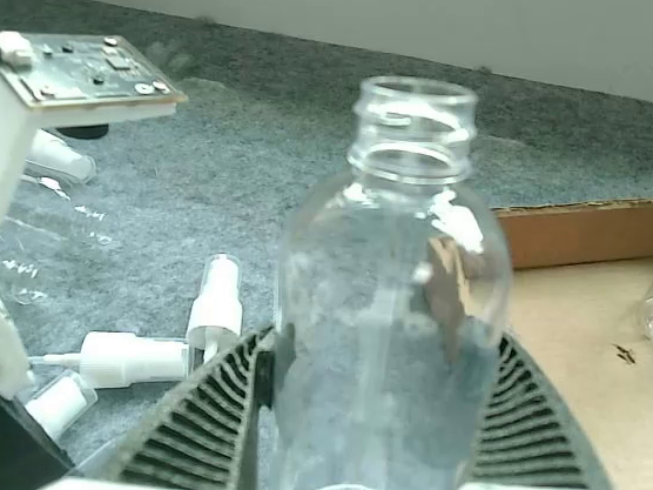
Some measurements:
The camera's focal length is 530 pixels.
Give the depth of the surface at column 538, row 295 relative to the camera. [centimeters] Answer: 26.1 cm.
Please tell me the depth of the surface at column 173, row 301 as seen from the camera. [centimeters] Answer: 25.8 cm.
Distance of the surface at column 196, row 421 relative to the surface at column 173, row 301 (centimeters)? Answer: 17.4 cm.
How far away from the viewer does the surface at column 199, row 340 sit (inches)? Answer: 9.0 in.
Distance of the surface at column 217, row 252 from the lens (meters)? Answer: 0.280 m.
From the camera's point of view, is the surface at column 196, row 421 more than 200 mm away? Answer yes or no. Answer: No.
